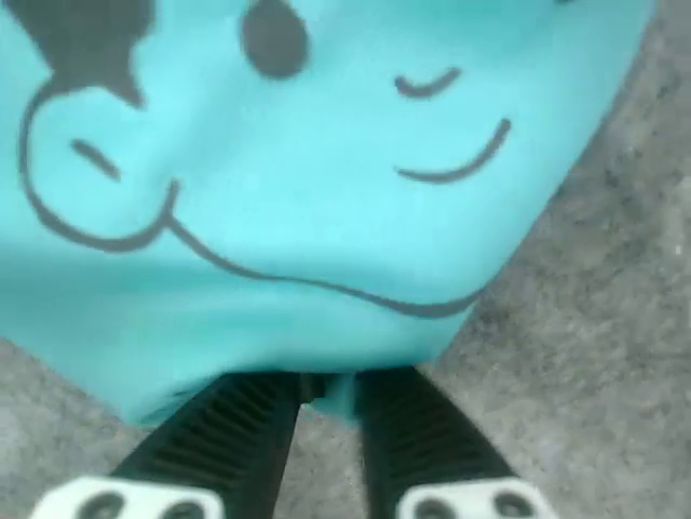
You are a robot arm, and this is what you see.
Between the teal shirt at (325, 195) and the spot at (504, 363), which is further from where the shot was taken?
spot at (504, 363)
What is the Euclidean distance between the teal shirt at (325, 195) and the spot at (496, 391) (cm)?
7.6
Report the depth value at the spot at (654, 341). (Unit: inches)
5.1
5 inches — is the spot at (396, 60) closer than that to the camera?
Yep.
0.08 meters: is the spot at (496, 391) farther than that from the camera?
Yep.
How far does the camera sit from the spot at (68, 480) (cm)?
15.1
